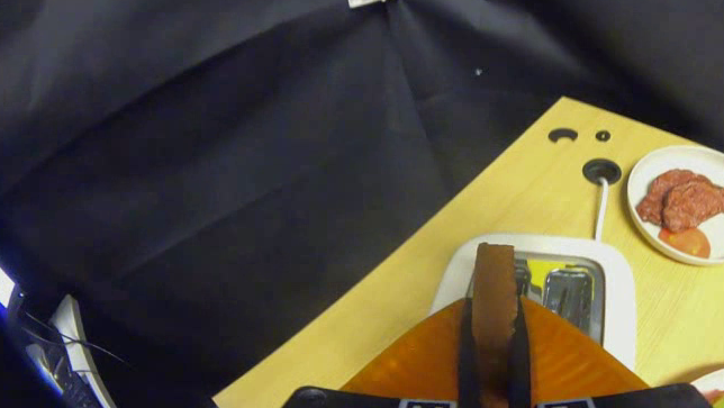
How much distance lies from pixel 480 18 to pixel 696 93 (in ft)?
1.44

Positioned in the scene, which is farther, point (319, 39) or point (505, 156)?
point (319, 39)

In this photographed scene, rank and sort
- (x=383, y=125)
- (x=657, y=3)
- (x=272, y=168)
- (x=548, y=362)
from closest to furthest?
(x=548, y=362)
(x=657, y=3)
(x=272, y=168)
(x=383, y=125)

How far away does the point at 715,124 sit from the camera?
14.05 inches

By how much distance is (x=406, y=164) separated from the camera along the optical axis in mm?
809

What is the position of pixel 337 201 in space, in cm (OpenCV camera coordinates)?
(-5.2, -0.5, 78.8)

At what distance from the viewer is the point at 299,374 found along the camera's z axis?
0.37 m

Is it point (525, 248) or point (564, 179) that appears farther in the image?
point (564, 179)

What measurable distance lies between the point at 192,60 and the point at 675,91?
78.6cm

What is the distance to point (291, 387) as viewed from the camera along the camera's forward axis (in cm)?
35.8

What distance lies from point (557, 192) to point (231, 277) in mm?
656

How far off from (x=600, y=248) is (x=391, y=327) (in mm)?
253

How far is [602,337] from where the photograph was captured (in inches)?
6.29

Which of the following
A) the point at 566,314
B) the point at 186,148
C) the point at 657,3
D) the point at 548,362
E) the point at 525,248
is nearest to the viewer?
the point at 548,362

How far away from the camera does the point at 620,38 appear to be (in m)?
0.41

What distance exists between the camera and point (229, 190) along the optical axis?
0.69 m

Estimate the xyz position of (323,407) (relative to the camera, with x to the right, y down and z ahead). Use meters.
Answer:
(-0.015, 0.055, 0.076)

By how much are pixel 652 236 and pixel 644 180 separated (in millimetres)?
110

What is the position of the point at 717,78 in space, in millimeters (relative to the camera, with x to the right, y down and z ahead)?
(485, -201, 306)

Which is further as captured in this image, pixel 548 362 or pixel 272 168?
pixel 272 168

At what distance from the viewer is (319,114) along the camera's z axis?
71.6 cm

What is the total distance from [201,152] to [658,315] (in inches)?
28.38

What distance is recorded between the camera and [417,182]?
0.81 meters
